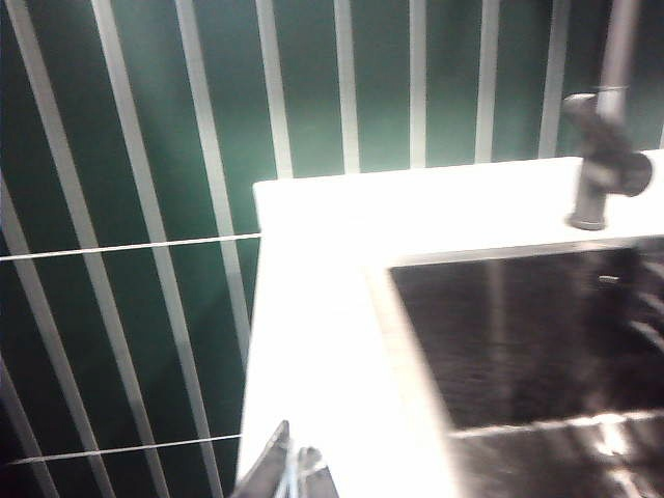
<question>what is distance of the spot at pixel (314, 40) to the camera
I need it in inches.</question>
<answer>19.0 inches</answer>
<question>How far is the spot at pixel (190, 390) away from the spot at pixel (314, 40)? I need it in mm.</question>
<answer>471 millimetres</answer>
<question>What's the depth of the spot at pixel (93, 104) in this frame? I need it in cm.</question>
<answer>48.8 centimetres</answer>
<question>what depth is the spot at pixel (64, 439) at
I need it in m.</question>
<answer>0.658 metres</answer>
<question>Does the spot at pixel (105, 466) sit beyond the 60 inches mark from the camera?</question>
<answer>no</answer>
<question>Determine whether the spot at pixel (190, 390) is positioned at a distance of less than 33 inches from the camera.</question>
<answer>yes</answer>
